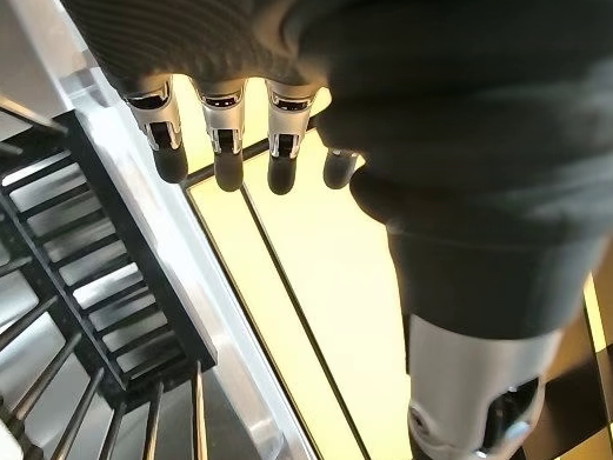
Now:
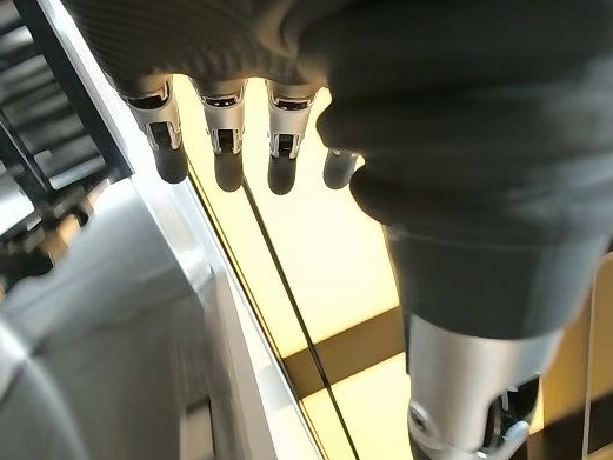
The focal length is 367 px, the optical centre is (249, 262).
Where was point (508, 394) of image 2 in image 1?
on the gripper
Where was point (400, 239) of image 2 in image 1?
on the gripper
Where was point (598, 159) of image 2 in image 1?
on the gripper
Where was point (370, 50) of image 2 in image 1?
on the gripper
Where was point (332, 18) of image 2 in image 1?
on the gripper
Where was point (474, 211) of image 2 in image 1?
on the gripper
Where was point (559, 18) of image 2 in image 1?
on the gripper
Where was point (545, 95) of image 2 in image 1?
on the gripper
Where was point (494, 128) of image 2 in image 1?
on the gripper
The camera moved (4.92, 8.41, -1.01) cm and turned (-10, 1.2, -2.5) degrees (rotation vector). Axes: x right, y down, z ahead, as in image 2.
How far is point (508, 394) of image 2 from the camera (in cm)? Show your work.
In image 1: it moves with the camera, so can't triangulate
Estimated depth ~ 7.1 cm
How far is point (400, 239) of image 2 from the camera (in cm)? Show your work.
In image 1: it moves with the camera, so can't triangulate
Estimated depth ~ 6.3 cm
